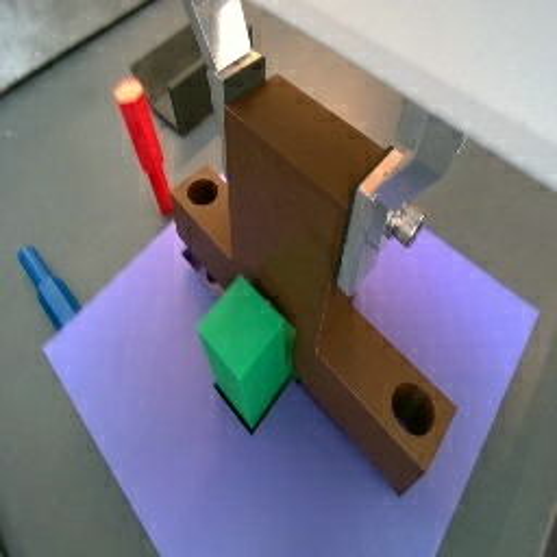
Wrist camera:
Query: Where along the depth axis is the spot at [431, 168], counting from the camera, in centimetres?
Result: 9.5 centimetres.
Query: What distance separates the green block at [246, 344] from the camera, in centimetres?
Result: 15.7 centimetres.
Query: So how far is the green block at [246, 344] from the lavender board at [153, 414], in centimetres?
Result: 8.1 centimetres.
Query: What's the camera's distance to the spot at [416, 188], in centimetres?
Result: 10.0 centimetres.
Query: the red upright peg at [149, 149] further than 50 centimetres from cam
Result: No.
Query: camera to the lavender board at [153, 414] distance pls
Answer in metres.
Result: 0.199 metres.
